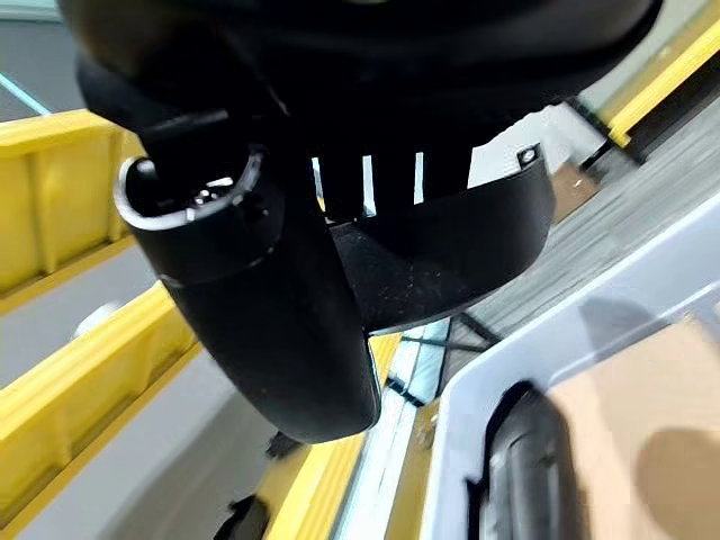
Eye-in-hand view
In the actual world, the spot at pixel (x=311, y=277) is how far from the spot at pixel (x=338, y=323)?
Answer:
13 mm
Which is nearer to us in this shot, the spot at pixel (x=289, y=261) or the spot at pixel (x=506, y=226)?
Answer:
the spot at pixel (x=289, y=261)
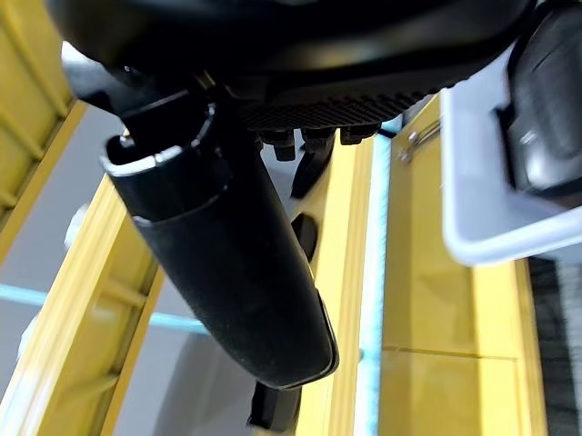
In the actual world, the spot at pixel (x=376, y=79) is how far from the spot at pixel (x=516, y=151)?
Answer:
496 mm
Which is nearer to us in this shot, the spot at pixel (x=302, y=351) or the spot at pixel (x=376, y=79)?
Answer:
the spot at pixel (x=376, y=79)
